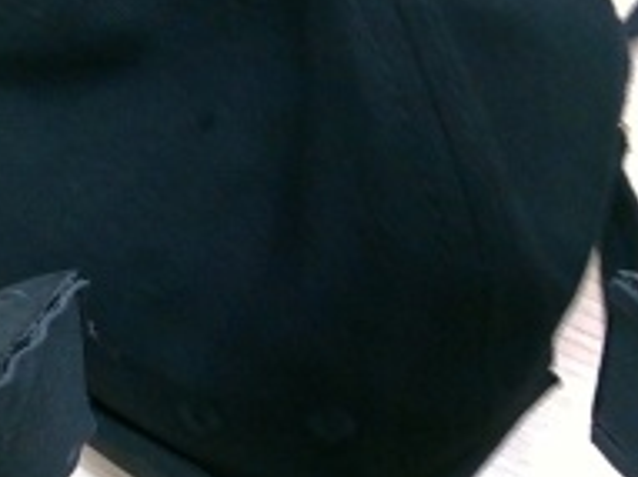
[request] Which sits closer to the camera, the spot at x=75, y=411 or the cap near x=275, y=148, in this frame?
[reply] The spot at x=75, y=411.
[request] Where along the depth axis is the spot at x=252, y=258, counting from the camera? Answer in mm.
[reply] About 124 mm.
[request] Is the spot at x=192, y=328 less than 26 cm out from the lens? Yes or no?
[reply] Yes.
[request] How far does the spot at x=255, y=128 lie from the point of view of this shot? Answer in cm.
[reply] About 12.7 cm.
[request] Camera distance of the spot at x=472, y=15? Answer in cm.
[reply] About 13.7 cm.
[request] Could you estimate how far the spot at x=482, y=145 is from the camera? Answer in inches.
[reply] About 4.6 in.
